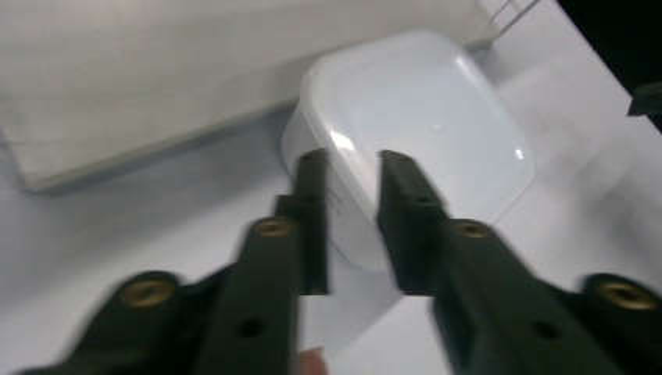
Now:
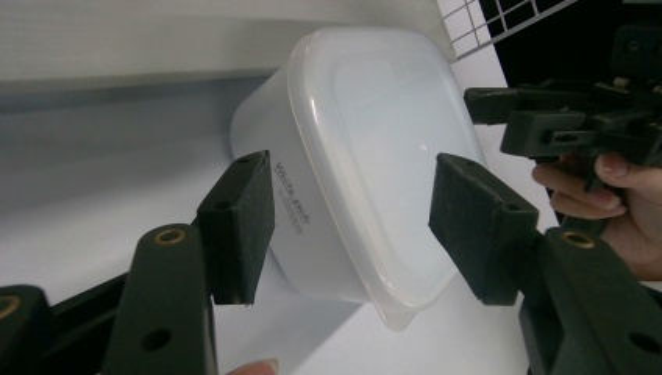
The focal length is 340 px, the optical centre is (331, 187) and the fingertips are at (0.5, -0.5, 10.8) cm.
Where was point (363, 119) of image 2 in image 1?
[370, 117]
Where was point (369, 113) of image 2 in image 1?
[376, 110]
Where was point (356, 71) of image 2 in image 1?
[359, 81]
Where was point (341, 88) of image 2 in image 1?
[345, 98]
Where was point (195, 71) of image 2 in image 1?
[246, 112]
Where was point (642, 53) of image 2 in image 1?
out of view
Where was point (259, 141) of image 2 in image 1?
[300, 151]
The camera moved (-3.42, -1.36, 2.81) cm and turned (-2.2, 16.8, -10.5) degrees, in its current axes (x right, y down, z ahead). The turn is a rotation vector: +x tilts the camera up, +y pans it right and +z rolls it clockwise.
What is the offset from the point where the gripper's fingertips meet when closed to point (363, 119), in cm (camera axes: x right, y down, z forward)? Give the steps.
Same point in image 1: (370, 117)
Lens distortion: small
With the camera's turn undone = (370, 117) rotated by (2.2, -16.8, 10.5) degrees = (284, 102)
Parallax in x = 284 - 363 = -79 px
Pixels from centre = 284 - 331 = -47 px
Depth = (focal length × move right - pixels from centre × move ahead) / parallax = (340 × (-3.42) - (-47) × 2.81) / (-79) = (-1162.8 - (-132.07)) / (-79) = -1030.73 / (-79) = 13.0 cm
Right of the camera = (x - centre x) × depth / focal length = (363 - 331) × 13.0 / 340 = 1.2 cm
Down from the camera = (y - centre y) × depth / focal length = (119 - 187) × 13.0 / 340 = -2.6 cm
From the fingertips = (right, down, depth) - fingertips = (1.2, -2.6, 13.0) - (0.5, -0.5, 10.8) = (0.7, -2.1, 2.2) cm
Between the fingers? no
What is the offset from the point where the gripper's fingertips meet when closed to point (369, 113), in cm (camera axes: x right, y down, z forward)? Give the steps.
Same point in image 1: (376, 110)
Lens distortion: small
With the camera's turn undone = (376, 110) rotated by (2.2, -16.8, 10.5) degrees = (291, 97)
Parallax in x = 291 - 369 = -78 px
Pixels from centre = 291 - 331 = -40 px
Depth = (focal length × move right - pixels from centre × move ahead) / parallax = (340 × (-3.42) - (-40) × 2.81) / (-78) = (-1162.8 - (-112.4)) / (-78) = -1050.4 / (-78) = 13.5 cm
Right of the camera = (x - centre x) × depth / focal length = (369 - 331) × 13.5 / 340 = 1.5 cm
Down from the camera = (y - centre y) × depth / focal length = (113 - 187) × 13.5 / 340 = -2.9 cm
From the fingertips = (right, down, depth) - fingertips = (1.5, -2.9, 13.5) - (0.5, -0.5, 10.8) = (1.0, -2.4, 2.7) cm
Between the fingers? no
